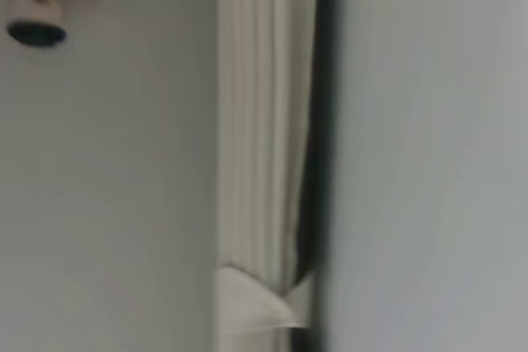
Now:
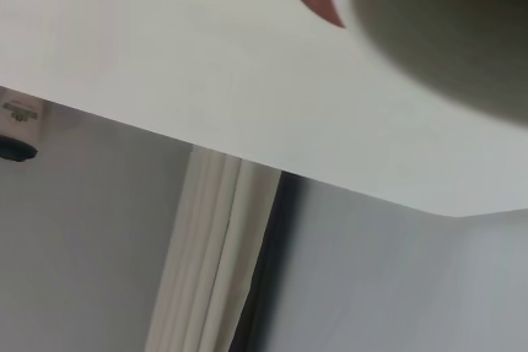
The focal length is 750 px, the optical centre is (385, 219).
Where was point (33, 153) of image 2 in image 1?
[62, 34]
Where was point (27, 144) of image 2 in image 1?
[53, 25]
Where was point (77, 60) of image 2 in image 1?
out of view
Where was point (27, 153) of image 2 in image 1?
[55, 35]
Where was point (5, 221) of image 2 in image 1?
[52, 107]
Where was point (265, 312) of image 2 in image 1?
[326, 144]
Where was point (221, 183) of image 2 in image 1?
[256, 21]
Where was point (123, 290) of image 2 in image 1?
[180, 157]
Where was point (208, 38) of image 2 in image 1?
out of view
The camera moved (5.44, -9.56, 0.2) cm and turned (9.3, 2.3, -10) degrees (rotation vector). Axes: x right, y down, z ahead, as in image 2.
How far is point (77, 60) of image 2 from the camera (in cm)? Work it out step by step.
In image 1: out of view, so can't triangulate
Estimated depth: about 46.1 cm
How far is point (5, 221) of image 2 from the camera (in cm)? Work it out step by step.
In image 1: (52, 107)
Lens distortion: too large to triangulate
Estimated depth: about 143.2 cm
